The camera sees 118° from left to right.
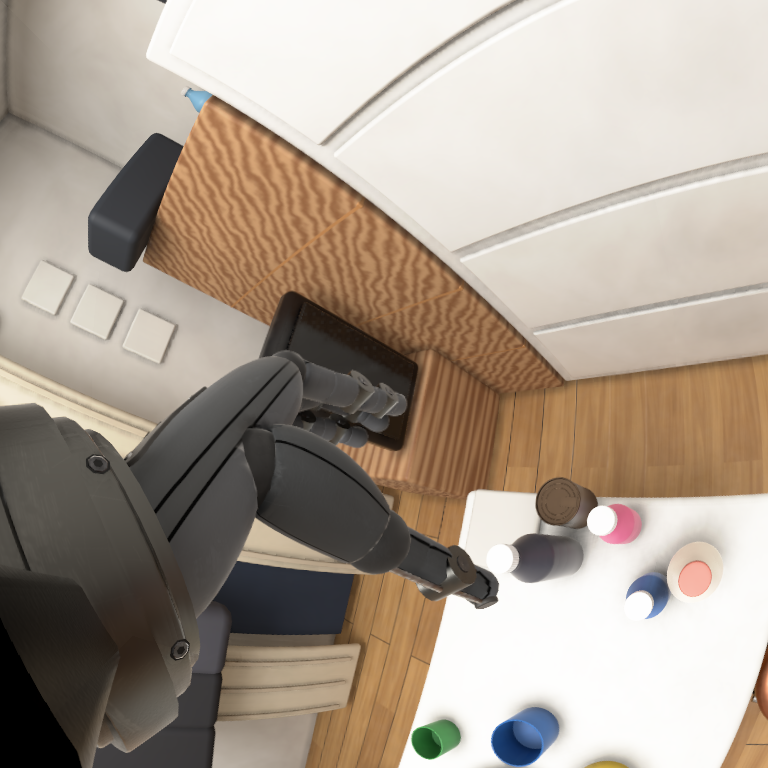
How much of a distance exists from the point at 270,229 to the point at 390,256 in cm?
30.8

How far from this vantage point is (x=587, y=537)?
479 millimetres

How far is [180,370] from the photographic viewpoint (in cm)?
138.1

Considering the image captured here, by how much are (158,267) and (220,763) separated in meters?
2.397

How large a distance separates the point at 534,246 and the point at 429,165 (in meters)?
0.293

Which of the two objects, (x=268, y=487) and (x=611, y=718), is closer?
(x=268, y=487)

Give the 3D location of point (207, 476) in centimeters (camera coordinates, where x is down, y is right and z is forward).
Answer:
(1.7, -3.3, 6.3)

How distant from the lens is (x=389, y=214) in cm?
75.6

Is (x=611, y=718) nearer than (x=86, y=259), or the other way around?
(x=611, y=718)

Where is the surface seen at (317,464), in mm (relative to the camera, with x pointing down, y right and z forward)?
(18, -15, 79)

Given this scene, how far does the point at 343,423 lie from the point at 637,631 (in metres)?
0.529

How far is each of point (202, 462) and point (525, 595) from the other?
61.5 centimetres

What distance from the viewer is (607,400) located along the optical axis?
1191 millimetres

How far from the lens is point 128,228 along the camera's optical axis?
0.760m

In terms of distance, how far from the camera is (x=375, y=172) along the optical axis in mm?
634

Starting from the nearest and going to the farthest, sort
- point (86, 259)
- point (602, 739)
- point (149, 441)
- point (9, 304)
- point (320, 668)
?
1. point (149, 441)
2. point (602, 739)
3. point (9, 304)
4. point (86, 259)
5. point (320, 668)

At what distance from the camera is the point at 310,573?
1517mm

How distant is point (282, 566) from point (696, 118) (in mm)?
1724

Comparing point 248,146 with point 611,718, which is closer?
point 611,718

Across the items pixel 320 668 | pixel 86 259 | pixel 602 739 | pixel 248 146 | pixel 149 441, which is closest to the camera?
pixel 149 441

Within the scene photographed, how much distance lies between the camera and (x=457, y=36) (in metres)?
0.354

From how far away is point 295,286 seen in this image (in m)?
1.087

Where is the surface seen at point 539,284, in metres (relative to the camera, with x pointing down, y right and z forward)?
(-0.245, 0.383, 0.840)
